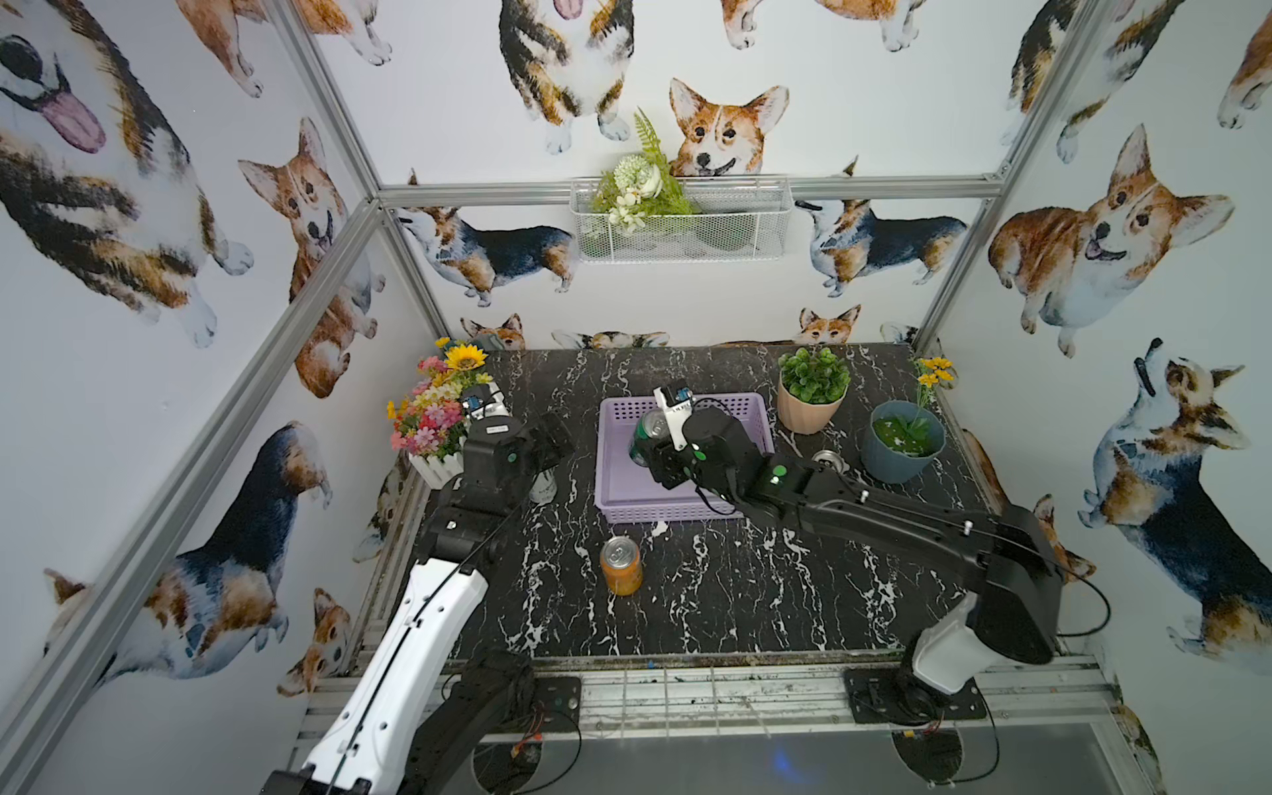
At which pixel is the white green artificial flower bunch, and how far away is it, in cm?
(624, 208), 81.2 cm
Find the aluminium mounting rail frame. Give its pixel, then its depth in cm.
(1065, 695), 76.9 cm
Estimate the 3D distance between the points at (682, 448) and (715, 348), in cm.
61.9
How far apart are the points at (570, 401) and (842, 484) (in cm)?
73.5
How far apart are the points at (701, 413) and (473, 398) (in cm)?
28.8
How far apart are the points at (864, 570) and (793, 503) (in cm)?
45.4
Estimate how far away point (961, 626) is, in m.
0.53
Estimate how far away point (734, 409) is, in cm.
107.4
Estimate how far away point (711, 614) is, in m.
0.84
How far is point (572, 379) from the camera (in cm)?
118.6
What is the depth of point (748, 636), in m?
0.82
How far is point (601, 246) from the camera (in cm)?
90.2
